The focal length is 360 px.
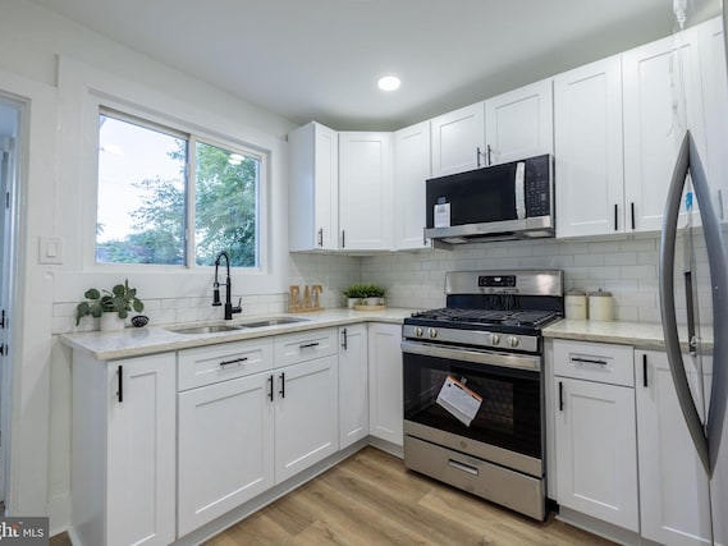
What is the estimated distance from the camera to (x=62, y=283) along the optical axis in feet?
5.79

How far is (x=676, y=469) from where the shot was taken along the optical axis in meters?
1.40

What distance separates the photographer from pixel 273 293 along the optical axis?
2.75 meters

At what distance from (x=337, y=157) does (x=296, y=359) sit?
5.34ft

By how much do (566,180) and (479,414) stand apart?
1396 millimetres

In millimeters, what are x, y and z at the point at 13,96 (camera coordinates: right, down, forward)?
(-1599, -807, 1651)

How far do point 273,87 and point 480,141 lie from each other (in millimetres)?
1450

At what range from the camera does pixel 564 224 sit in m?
2.02

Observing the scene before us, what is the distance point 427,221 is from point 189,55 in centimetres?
178

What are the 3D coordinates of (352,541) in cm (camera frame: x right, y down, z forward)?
(-5, 121, 160)

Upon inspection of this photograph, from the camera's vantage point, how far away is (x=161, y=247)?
7.42ft

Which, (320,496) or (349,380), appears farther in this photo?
(349,380)

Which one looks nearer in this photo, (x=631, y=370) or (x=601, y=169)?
(x=631, y=370)

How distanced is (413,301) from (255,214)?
1487 mm

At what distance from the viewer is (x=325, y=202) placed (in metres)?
2.74

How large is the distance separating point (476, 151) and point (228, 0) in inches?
63.4

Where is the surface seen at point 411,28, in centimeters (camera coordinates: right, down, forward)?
(25, -130, 188)

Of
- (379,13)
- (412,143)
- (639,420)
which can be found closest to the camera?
(639,420)

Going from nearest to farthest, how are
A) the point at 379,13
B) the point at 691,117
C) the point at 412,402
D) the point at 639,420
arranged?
1. the point at 691,117
2. the point at 639,420
3. the point at 379,13
4. the point at 412,402

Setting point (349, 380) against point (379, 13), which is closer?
point (379, 13)

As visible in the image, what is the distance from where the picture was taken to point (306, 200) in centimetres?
275

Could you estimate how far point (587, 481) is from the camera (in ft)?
5.30

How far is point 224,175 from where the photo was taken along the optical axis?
2.60m
